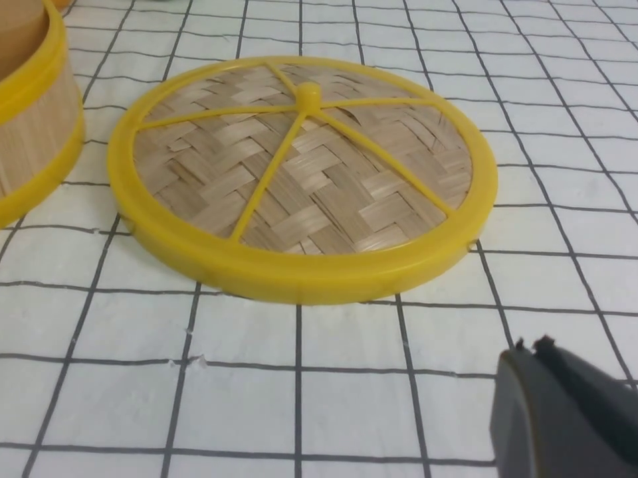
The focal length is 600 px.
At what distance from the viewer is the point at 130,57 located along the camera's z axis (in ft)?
1.499

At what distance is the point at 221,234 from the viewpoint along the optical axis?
28.5cm

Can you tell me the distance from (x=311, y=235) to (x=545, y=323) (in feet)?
0.383

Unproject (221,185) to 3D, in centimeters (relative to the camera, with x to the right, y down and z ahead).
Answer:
(-4.9, -2.7, 30.3)

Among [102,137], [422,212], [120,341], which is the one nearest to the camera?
[120,341]

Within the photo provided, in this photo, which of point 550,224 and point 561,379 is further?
point 550,224

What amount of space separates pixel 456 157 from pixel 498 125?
87mm

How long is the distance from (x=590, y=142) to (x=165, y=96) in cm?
28.0

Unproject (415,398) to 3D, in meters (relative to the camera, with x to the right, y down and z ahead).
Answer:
(0.040, 0.066, 0.249)

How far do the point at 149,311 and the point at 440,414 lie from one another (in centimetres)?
13.5

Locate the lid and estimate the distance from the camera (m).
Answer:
(298, 173), 0.309 m

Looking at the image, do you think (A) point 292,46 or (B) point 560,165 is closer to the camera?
(B) point 560,165

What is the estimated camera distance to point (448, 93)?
1.472ft

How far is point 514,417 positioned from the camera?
0.091m

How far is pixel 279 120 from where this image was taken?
1.107 feet

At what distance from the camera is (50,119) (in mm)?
315

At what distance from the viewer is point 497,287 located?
0.988 ft

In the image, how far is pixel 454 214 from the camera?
0.311 m
